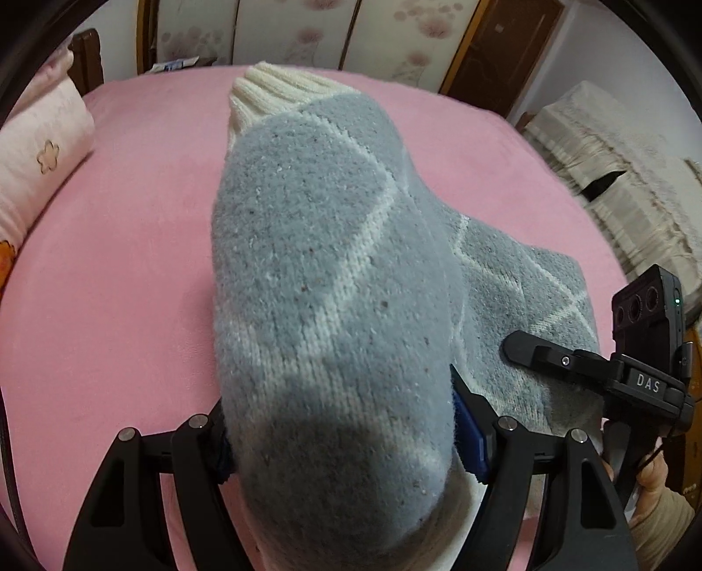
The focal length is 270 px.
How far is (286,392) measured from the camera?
0.07m

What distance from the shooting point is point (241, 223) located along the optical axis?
0.274ft

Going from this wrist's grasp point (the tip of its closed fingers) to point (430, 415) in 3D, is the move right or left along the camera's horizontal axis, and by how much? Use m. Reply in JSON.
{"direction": "right", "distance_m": 0.025}

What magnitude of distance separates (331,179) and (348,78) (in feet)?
3.72

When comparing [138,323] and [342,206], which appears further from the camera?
[138,323]

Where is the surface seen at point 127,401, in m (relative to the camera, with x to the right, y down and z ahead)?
(-0.234, 0.107, 0.196)

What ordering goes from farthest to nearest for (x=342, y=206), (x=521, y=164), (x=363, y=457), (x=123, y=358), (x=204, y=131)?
(x=521, y=164) → (x=204, y=131) → (x=123, y=358) → (x=342, y=206) → (x=363, y=457)

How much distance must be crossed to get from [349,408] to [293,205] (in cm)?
6.4

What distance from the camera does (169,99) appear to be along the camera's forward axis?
54.6 cm

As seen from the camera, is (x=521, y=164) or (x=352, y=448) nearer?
(x=352, y=448)

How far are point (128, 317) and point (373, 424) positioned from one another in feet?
1.04

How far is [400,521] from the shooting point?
65 millimetres

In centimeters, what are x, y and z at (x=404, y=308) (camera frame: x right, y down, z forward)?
(1.7, 0.3, 8.3)

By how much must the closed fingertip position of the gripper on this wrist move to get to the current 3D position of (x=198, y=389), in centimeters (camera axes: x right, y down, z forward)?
(-15.0, 5.6, 9.8)

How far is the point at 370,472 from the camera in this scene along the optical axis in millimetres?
66

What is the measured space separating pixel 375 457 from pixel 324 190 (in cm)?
8.6

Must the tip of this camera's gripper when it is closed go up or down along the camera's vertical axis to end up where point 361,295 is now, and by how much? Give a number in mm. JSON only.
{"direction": "up", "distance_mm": 36}

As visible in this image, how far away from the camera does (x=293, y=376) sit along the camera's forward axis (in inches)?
2.73

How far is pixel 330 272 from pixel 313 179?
0.119ft

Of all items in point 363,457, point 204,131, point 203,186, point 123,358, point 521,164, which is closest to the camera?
point 363,457

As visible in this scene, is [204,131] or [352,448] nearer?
[352,448]

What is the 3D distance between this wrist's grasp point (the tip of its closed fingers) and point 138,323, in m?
0.27

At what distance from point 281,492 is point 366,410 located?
0.124ft

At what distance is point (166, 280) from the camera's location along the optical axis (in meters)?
0.28

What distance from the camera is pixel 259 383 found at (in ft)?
0.23

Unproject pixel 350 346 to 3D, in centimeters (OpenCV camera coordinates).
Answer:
(0.0, 1.3, 7.3)

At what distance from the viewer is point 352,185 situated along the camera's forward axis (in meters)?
0.09
